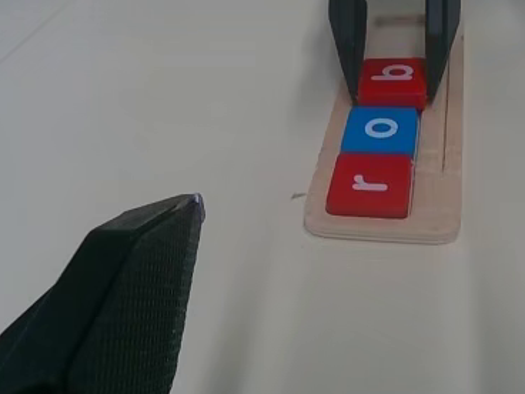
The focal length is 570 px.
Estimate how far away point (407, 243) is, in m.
0.206
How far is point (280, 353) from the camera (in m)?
0.179
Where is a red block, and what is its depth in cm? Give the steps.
Location: (370, 184)
Endpoints: (330, 186), (411, 186)
Apparent size = 411 - 330 = 81 px
True size ≈ 3.1 cm
Distance = focal length × true size / apparent size = 570 × 3.1 / 81 = 21.8 cm
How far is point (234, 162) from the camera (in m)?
0.250
